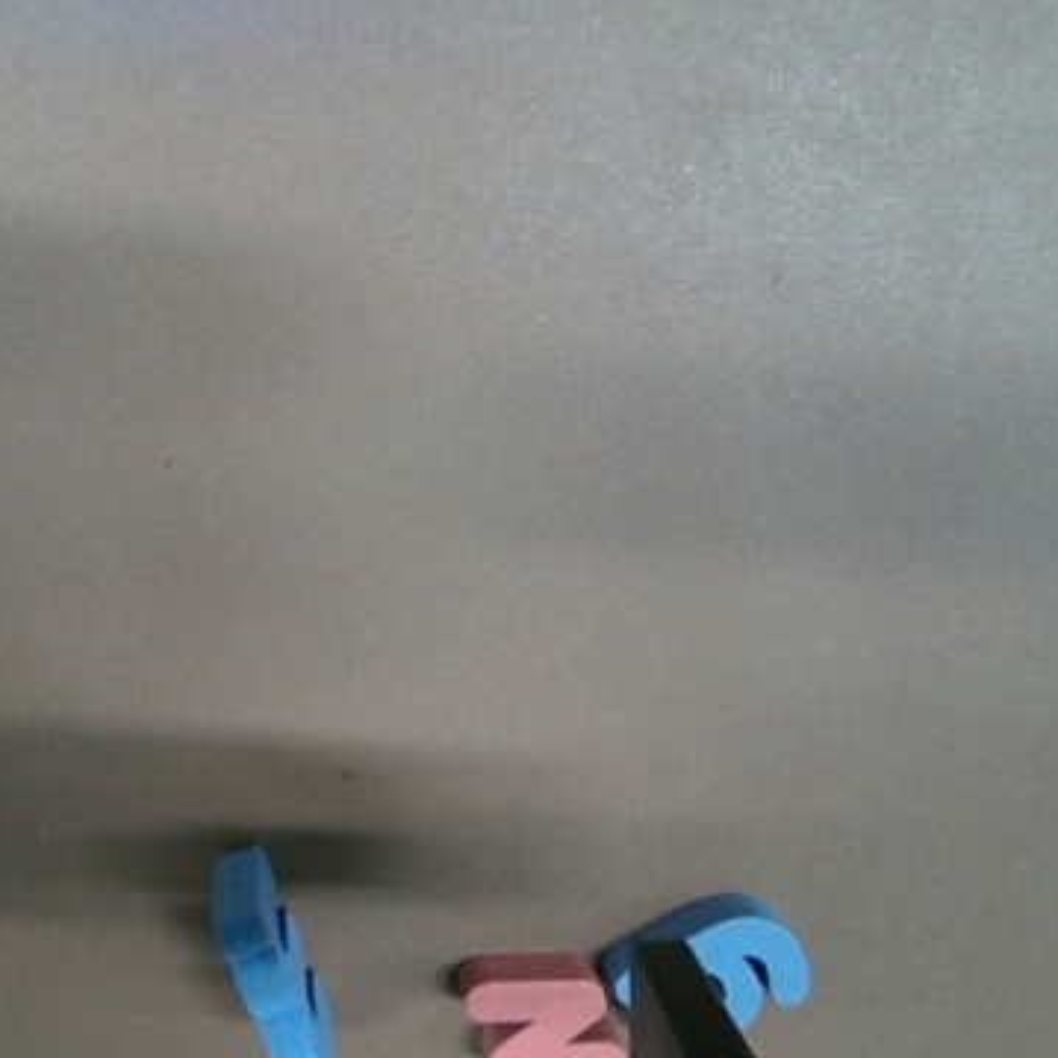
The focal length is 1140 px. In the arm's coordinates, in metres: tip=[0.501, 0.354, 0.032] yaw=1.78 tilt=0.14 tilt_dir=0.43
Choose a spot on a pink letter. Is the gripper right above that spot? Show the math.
Pink letter: at (549, 1041)
Where the gripper would land: (301, 834)
Offset right in the image: about 0.044 m
Offset up in the image: about -0.039 m
Image right, in the arm's axes = (cos(yaw), sin(yaw)) = (cos(1.78), sin(1.78)) = (-0.208, 0.978)
Image up, in the arm's axes = (-sin(yaw), cos(yaw)) = (-0.978, -0.208)
Move = offset right * image right + offset up * image up = 0.044 * (-0.208, 0.978) + (-0.039) * (-0.978, -0.208) = (0.029, 0.051) m
New position = tip + move = (0.501, 0.354) + (0.029, 0.051) = (0.530, 0.405) m
Distance to move = sqrt(0.029^2 + 0.051^2) = 0.059 m
Lined up (within 0.02 m)? 0.059 >= 0.02, so no
